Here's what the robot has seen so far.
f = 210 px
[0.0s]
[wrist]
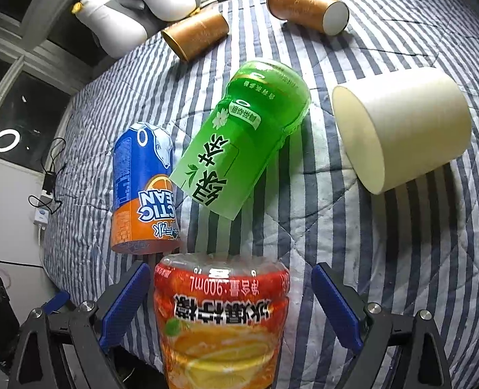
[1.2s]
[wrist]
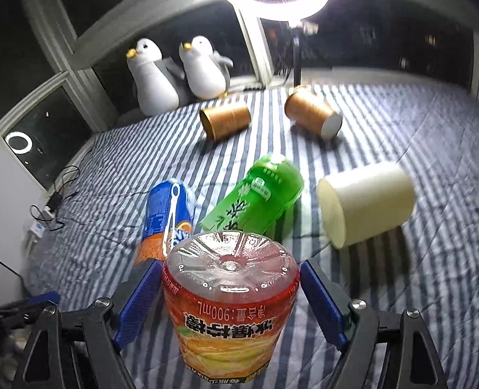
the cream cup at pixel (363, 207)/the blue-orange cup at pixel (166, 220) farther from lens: blue-orange cup
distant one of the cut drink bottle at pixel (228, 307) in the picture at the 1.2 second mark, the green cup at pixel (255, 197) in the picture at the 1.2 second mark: green cup
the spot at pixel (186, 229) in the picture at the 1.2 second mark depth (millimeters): 233
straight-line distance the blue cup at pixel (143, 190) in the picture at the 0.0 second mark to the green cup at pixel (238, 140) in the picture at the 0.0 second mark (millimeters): 91
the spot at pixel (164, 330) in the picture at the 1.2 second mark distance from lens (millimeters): 190
